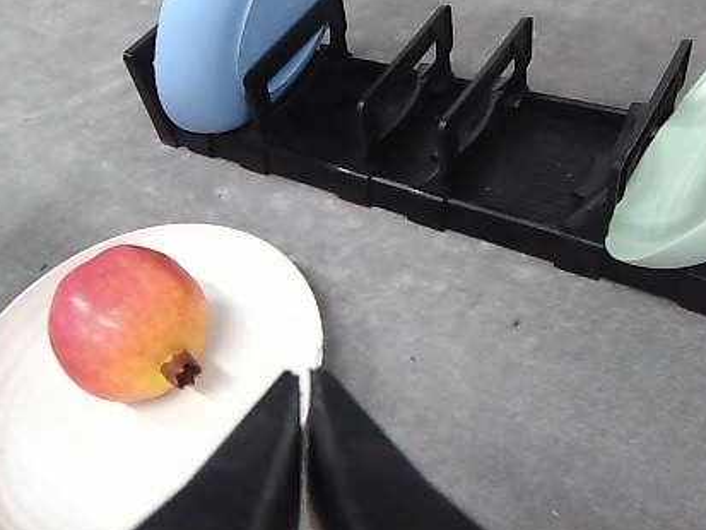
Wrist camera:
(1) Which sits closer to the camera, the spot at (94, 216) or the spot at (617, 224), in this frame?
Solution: The spot at (617, 224)
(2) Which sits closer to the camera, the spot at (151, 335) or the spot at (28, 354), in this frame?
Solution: The spot at (151, 335)
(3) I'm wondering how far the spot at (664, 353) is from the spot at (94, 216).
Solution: 35.9 centimetres
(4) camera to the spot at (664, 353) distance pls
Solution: 38.1 centimetres
